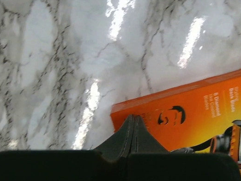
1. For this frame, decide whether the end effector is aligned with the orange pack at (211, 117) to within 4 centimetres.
Nope.
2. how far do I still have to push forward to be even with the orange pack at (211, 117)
~0.8 centimetres.
